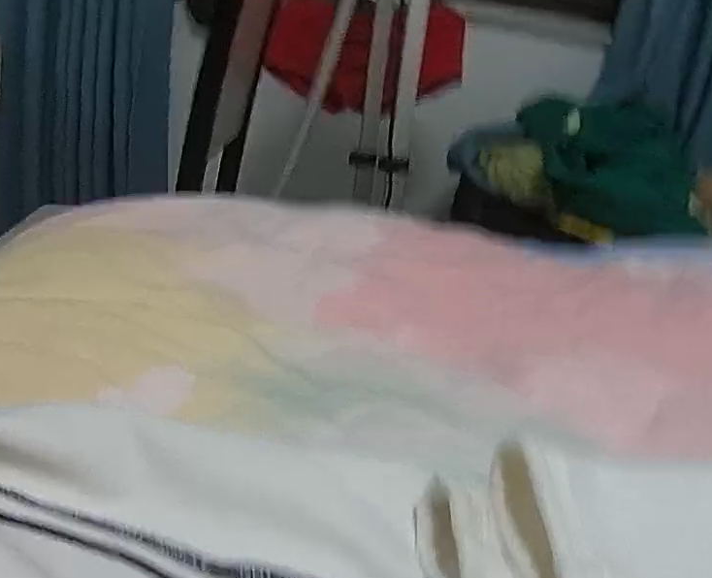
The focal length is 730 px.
Operator: Is it pixel 562,308 or pixel 76,78 that's closer to the camera?
Robot: Pixel 562,308.
Operator: How far into the scene is pixel 267,364, counting from the camera?
Robot: 0.43 m.
Operator: I'd like the distance from the camera to pixel 506,134.
Robot: 1.61 m.
